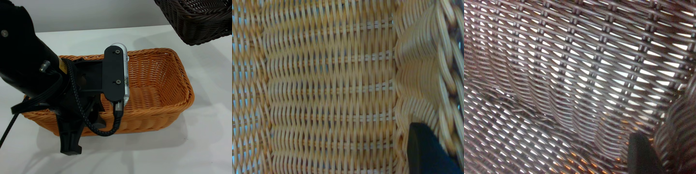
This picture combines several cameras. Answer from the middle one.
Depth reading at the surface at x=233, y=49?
221 millimeters
